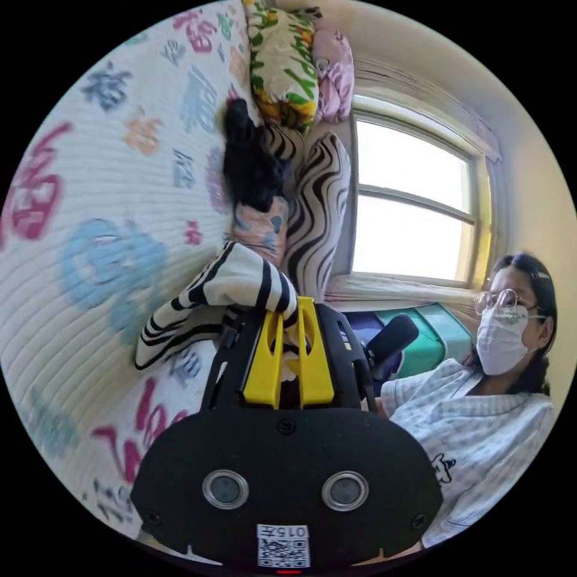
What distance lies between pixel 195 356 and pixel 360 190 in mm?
1588

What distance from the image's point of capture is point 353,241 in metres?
1.197

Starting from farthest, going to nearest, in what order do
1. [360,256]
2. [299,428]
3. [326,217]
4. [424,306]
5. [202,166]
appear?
[360,256] > [424,306] > [326,217] > [202,166] > [299,428]

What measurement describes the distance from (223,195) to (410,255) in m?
1.694

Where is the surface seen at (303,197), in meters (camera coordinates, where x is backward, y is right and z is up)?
(-0.654, 0.056, 0.417)

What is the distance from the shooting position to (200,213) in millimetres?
306

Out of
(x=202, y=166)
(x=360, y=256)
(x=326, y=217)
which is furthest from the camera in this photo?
(x=360, y=256)

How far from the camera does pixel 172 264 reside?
24.5 cm

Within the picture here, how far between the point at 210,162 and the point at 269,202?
239 mm

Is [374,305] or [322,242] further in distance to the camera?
[374,305]

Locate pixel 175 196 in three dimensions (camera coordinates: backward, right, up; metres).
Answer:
(-0.224, -0.199, 0.170)

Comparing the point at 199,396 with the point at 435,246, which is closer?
the point at 199,396

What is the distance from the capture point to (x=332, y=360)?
76 mm

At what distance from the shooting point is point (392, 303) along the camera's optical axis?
3.706ft

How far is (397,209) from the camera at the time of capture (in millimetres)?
1242

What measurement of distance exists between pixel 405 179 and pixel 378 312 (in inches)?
49.05

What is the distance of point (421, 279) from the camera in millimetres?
1399

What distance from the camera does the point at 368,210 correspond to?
128.5 centimetres

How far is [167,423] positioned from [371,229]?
168.2 cm

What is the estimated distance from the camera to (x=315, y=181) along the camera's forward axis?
0.645 metres

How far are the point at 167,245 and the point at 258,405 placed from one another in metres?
0.283

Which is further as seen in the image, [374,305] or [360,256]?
[360,256]

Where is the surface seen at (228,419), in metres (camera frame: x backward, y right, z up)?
(-0.047, -0.022, -0.043)
